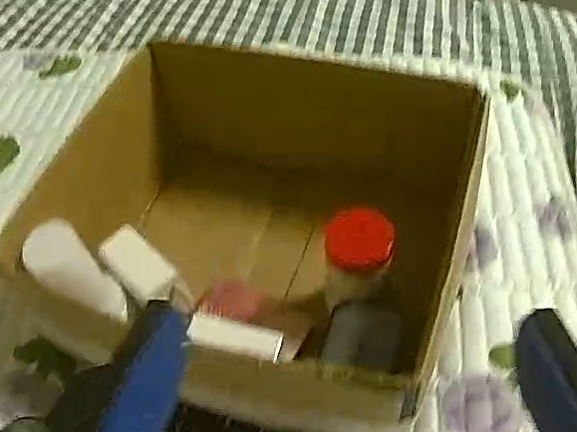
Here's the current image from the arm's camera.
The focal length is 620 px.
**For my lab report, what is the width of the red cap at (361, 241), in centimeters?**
3.6 centimeters

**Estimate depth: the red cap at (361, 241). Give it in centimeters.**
31.7 centimeters

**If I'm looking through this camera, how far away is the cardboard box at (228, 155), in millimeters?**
447 millimeters

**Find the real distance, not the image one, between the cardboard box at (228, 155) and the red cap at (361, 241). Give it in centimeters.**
16.7 centimeters

